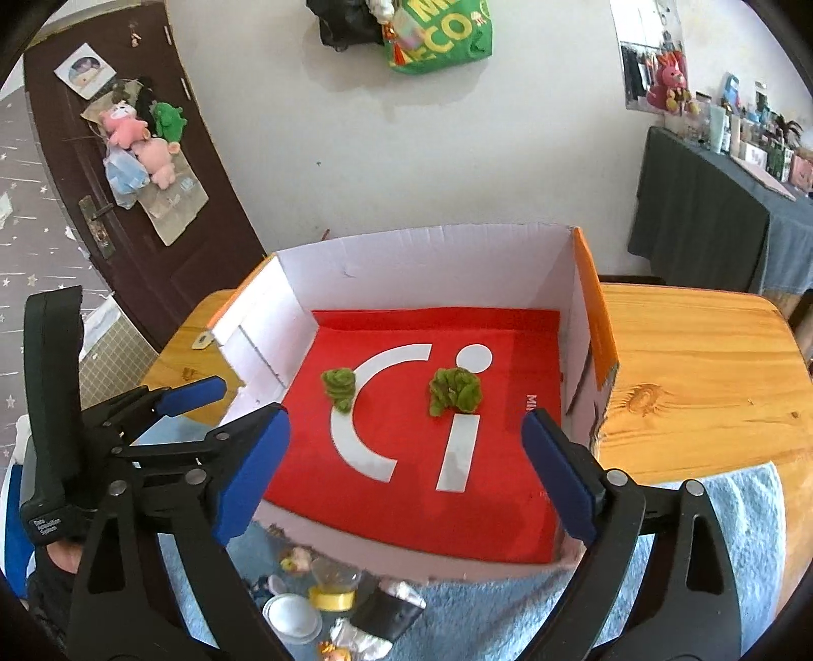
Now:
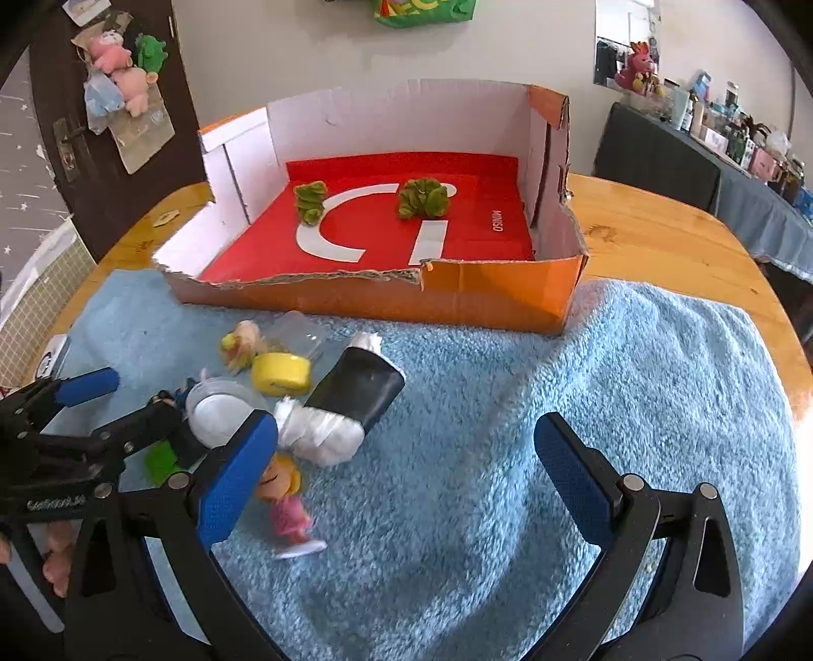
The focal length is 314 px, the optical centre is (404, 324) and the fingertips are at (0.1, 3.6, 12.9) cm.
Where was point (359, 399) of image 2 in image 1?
[388, 627]
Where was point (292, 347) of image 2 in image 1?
[338, 581]
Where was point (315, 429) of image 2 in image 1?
[359, 644]
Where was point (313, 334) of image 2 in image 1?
[353, 574]
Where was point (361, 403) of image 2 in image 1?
[390, 629]
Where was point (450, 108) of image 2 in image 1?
[479, 261]
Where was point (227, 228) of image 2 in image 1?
[263, 404]
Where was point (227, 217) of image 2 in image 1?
[261, 394]
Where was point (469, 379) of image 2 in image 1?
[474, 605]
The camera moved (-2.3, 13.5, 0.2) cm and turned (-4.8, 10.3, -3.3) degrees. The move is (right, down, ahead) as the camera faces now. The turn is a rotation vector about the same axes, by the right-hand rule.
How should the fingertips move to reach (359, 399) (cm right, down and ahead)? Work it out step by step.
In image 1: (388, 627)
Lens distortion: too large to triangulate
Depth: about 12.8 cm
Right of the camera = (x - centre x) * depth / focal length = (359 - 404) * 12.8 / 314 = -1.8 cm
Down from the camera = (y - centre y) * depth / focal length = (399 - 324) * 12.8 / 314 = 3.1 cm
From the fingertips = (right, down, depth) - fingertips = (-1.8, 3.1, 12.8) - (0.1, 3.6, 12.9) = (-1.9, -0.5, -0.1) cm
If I closed now, would that point be between the fingertips? maybe
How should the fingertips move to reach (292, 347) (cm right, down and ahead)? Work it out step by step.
In image 1: (338, 581)
Lens distortion: too large to triangulate
Depth: about 14.6 cm
Right of the camera: about -5.5 cm
Down from the camera: about 1.1 cm
From the fingertips = (right, down, depth) - fingertips = (-5.5, 1.1, 14.6) - (0.1, 3.6, 12.9) = (-5.6, -2.5, 1.7) cm
If I closed now, would that point be between the fingertips? no
